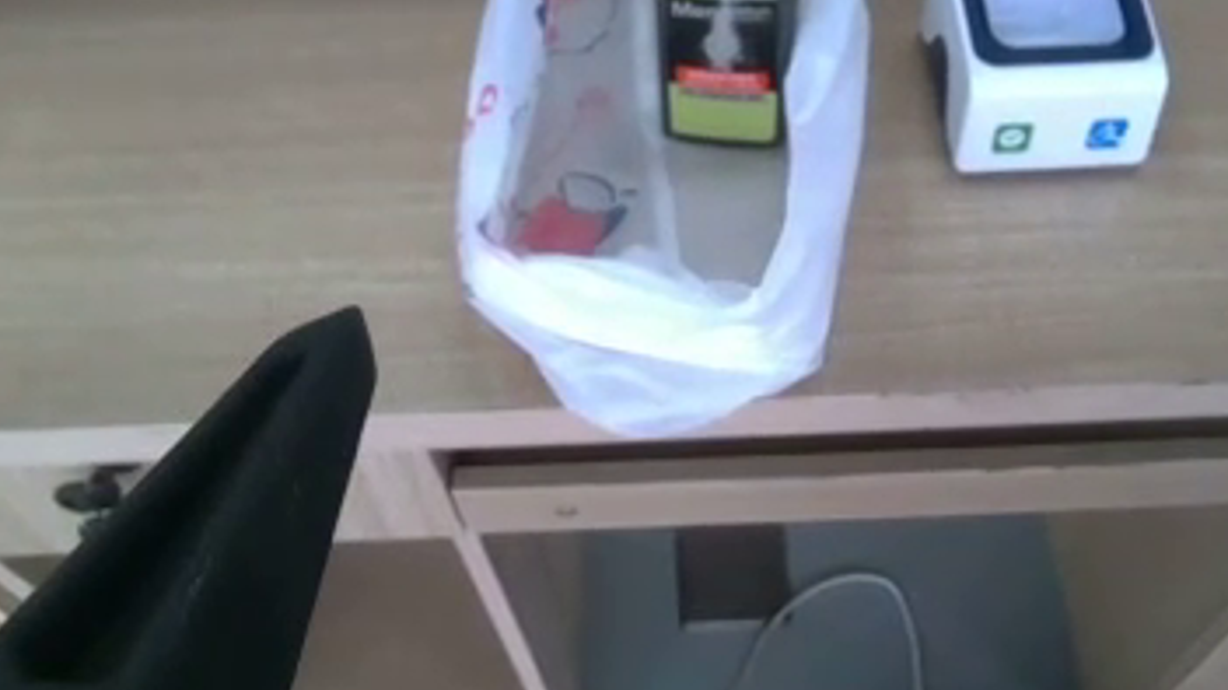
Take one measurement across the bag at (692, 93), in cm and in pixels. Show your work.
Real size ≈ 16.1 cm
Edge pixels: (475, 69), (861, 112)
Apparent size = √((861 − 475)² + (112 − 69)²) = 388 px
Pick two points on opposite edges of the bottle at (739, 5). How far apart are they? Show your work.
Real size ≈ 6.1 cm
Edge pixels: (655, 5), (795, 5)
Apparent size = 795 − 655 = 140 px
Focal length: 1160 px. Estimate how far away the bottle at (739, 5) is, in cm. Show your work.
Distance from the camera = focal length × real size ÷ apparent size = 1160 × 6.1 ÷ 140 = 50.5 cm
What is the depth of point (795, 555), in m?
1.231
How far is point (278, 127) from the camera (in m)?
0.586
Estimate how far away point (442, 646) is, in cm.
106.6
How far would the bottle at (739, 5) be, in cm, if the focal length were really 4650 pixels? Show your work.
Distance from the camera = focal length × real size ÷ apparent size = 4650 × 6.1 ÷ 140 = 202.6 cm
